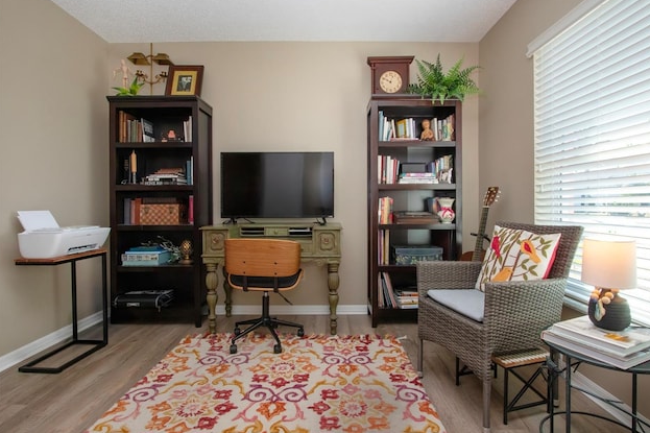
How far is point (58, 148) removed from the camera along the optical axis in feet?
8.32

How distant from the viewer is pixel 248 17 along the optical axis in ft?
8.86

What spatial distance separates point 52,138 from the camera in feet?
8.13

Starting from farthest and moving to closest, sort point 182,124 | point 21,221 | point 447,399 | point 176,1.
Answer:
point 182,124, point 176,1, point 21,221, point 447,399

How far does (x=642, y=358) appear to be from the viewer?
113 cm

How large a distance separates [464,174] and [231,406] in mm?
2741

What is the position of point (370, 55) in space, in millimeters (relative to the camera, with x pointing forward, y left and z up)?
(3063, -440, 1533)

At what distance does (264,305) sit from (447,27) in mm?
2842

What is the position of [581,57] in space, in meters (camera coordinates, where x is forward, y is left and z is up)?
(1.82, -1.47, 0.91)

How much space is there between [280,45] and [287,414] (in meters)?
3.02

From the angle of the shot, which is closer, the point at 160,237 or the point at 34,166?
the point at 34,166

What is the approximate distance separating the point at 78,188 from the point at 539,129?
3.62 meters

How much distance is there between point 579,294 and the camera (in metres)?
1.82

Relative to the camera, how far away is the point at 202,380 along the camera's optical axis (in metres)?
1.92

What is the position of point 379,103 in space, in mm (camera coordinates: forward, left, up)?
(2745, -466, 964)

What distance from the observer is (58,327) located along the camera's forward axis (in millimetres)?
2555

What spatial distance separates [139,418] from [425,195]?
2.67 m

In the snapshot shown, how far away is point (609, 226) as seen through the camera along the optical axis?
1.64m

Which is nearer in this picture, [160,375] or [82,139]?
[160,375]

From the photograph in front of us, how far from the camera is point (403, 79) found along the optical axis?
280cm

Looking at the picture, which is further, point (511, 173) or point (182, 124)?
point (182, 124)

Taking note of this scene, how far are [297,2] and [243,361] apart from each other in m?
2.67

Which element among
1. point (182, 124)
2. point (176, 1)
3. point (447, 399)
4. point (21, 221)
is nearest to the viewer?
point (447, 399)
